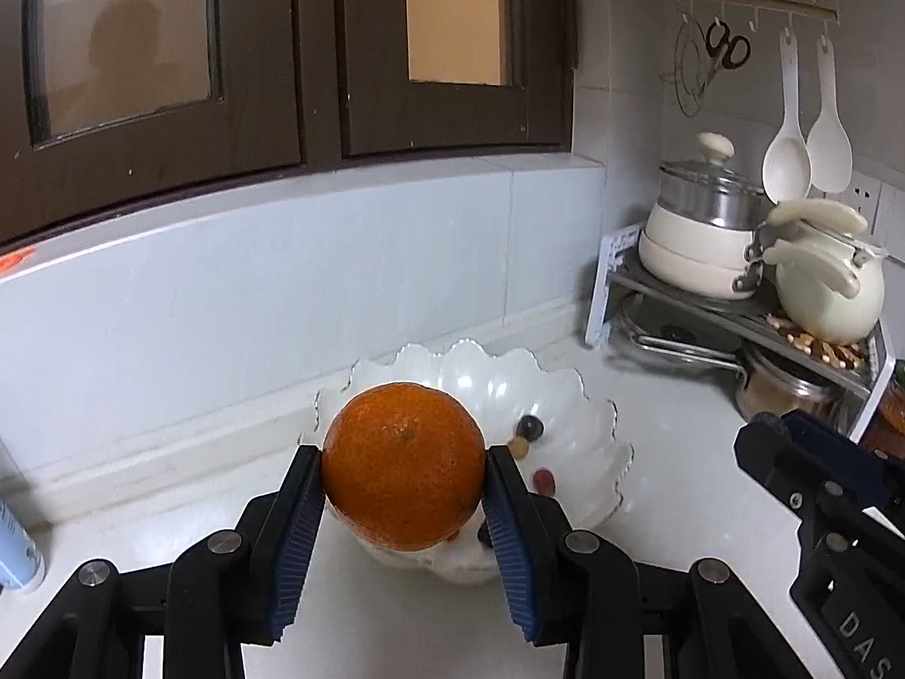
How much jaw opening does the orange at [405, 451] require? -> 4.1 centimetres.
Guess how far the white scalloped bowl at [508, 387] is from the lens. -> 47.3 centimetres.
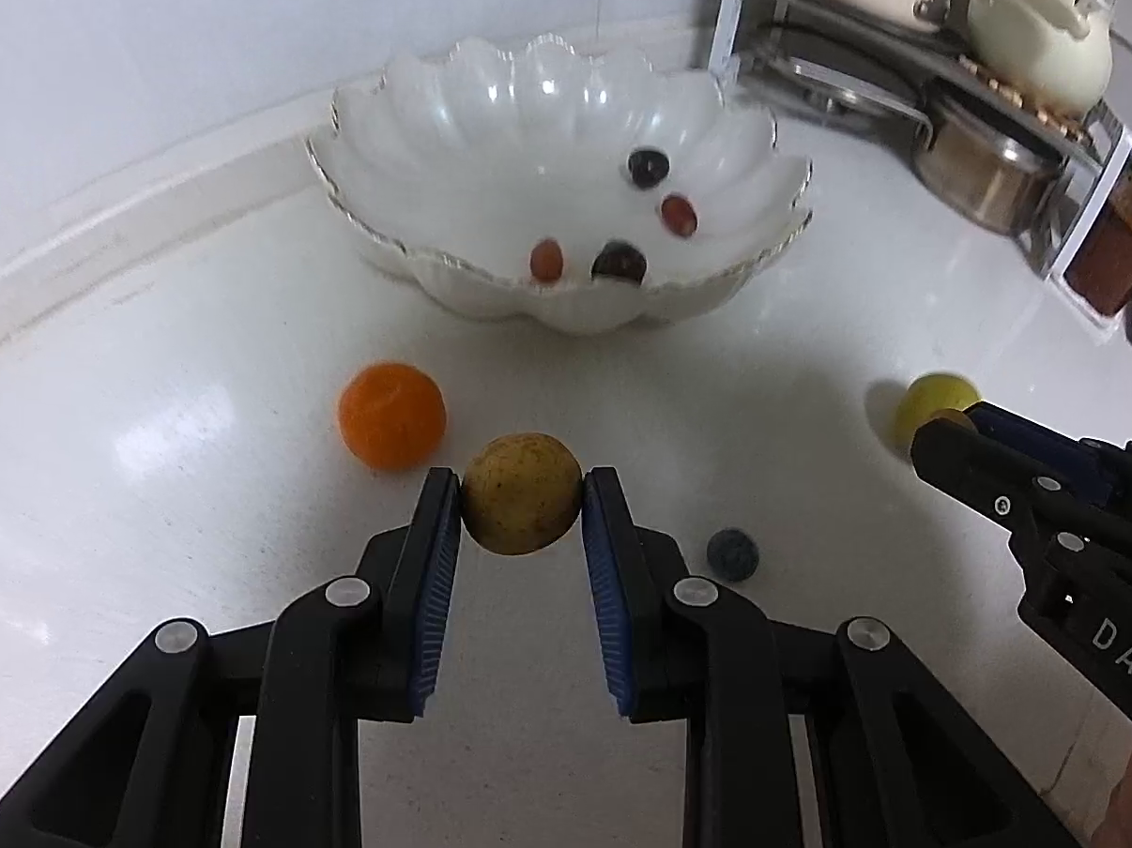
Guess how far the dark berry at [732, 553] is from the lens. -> 20.2 centimetres.
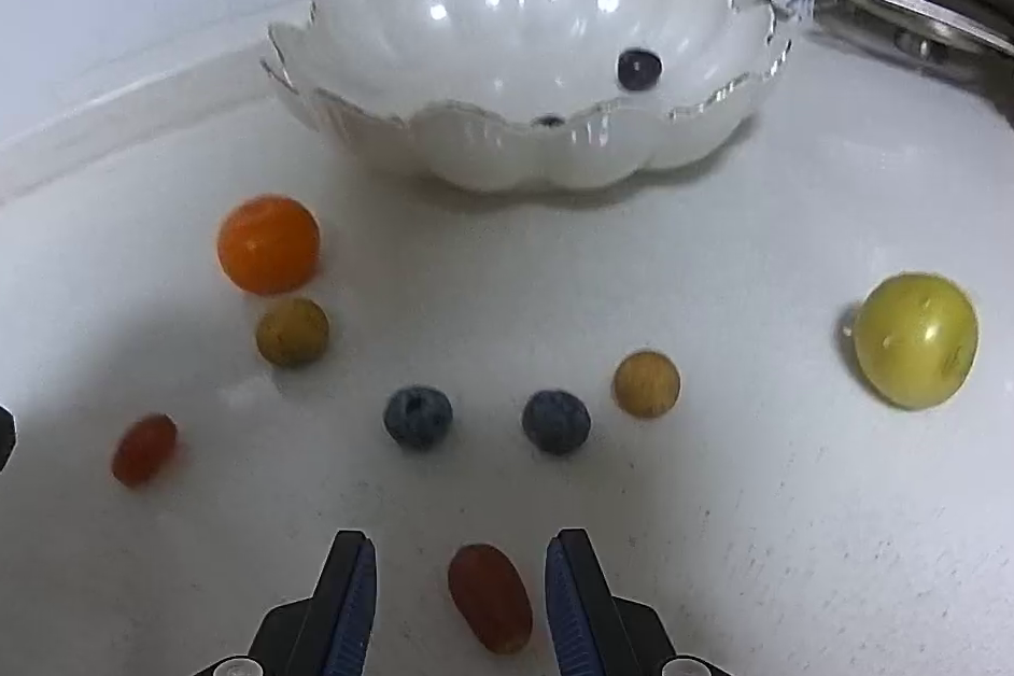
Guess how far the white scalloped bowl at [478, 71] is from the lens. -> 40.0 centimetres.
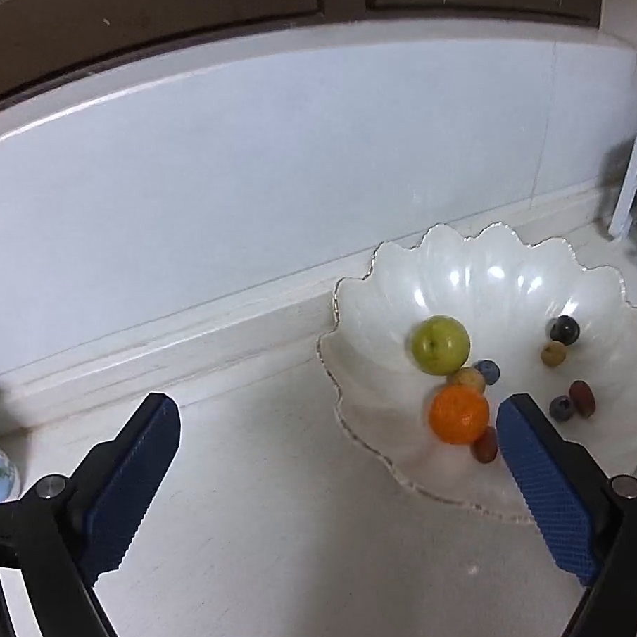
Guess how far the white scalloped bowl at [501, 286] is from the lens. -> 39.1 centimetres.
